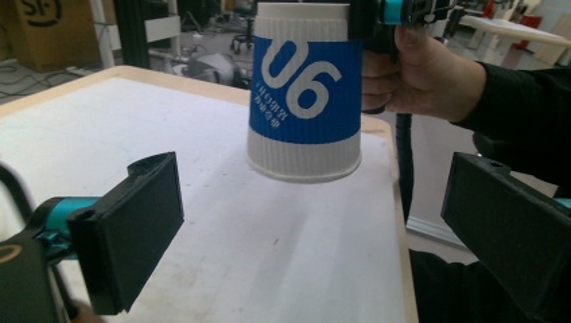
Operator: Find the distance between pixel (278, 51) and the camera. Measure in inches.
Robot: 5.8
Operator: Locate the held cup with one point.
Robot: (303, 94)
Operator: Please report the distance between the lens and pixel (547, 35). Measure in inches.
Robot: 85.6
